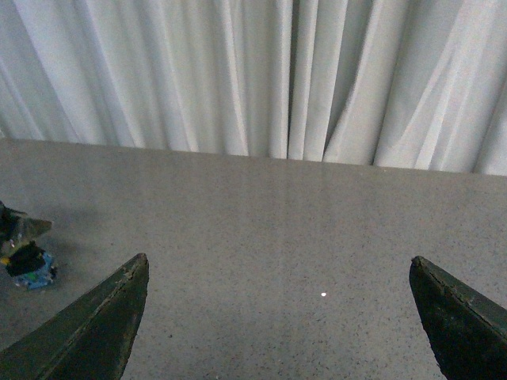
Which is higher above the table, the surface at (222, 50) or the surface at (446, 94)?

surface at (222, 50)

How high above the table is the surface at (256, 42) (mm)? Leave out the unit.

229

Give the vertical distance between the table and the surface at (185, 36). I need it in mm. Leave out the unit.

239

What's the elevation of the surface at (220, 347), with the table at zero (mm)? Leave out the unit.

0

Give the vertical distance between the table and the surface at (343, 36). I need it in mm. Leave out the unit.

244

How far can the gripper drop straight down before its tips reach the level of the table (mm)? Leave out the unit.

237

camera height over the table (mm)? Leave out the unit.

310

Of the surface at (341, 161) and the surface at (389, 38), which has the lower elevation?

surface at (341, 161)

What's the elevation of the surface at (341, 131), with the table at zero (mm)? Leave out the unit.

76

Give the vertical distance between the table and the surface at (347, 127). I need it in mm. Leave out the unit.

82

